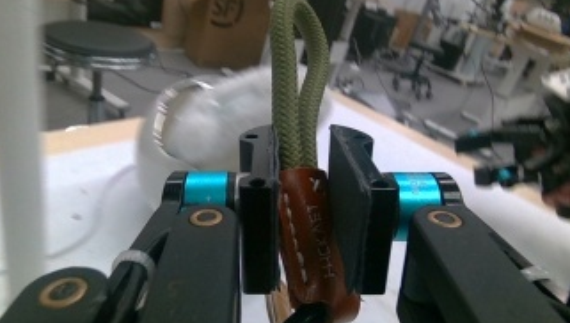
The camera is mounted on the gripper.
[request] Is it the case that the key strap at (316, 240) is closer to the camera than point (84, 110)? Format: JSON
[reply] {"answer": true}
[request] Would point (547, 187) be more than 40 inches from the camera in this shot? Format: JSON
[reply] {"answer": false}
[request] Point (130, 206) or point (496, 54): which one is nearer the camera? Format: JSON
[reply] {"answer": "point (130, 206)"}
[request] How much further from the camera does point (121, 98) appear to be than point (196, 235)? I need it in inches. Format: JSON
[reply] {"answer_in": 73.3}
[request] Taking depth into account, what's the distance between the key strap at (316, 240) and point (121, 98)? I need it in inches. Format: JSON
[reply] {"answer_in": 80.4}
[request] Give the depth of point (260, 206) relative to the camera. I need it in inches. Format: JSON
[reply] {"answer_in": 3.1}
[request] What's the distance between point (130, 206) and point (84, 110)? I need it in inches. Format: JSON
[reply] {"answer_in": 63.9}
